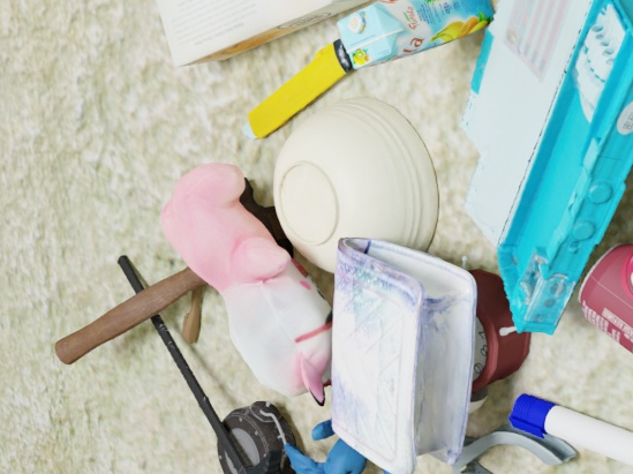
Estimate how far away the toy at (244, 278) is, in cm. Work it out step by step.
Edges: (180, 178), (324, 399)
Physical size across the view ≈ 21.9 cm
Size in the image = sqrt((324 - 180)^2 + (399 - 178)^2) = 264 px
Focal length ≈ 1060 px
Distance from the camera = focal length * physical size / size in the image = 1060 * 21.9 / 264 = 87.9 cm
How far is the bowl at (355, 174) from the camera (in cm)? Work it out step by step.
Edges: (333, 103), (333, 273)
Physical size across the view ≈ 13.7 cm
Size in the image = 273 - 103 = 170 px
Distance from the camera = focal length * physical size / size in the image = 1060 * 13.7 / 170 = 85.4 cm
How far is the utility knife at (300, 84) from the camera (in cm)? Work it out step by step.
Edges: (247, 134), (344, 53)
Physical size across the view ≈ 10.7 cm
Size in the image = sqrt((344 - 247)^2 + (134 - 53)^2) = 126 px
Distance from the camera = focal length * physical size / size in the image = 1060 * 10.7 / 126 = 90.0 cm
